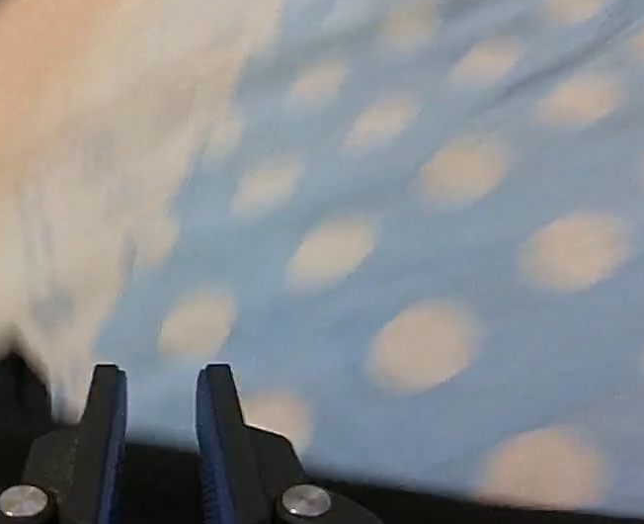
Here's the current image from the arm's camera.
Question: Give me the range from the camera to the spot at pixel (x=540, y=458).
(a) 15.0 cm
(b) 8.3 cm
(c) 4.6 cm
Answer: a

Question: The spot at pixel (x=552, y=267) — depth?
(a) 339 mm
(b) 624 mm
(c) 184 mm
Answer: c

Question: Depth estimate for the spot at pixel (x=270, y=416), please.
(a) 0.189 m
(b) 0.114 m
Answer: a

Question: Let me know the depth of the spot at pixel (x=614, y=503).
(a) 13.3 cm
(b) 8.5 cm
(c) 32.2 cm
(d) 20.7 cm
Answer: a

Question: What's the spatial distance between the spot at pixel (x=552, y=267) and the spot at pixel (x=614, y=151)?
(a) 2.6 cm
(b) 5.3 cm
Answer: b

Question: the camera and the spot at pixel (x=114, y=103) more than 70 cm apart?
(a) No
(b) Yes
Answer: a

